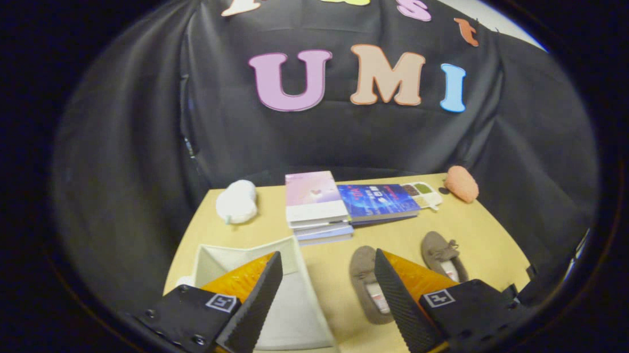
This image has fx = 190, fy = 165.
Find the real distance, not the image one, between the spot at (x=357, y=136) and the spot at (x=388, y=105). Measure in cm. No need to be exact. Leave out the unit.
23

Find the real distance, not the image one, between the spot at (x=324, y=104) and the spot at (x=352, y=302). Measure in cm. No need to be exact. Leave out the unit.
79

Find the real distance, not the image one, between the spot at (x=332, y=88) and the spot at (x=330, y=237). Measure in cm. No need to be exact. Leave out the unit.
65

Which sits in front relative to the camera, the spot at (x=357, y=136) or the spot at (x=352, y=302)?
spot at (x=352, y=302)

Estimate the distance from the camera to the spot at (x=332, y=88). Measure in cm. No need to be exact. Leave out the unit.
70

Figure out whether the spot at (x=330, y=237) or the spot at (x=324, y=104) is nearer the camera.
spot at (x=330, y=237)

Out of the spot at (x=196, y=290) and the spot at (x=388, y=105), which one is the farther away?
spot at (x=388, y=105)

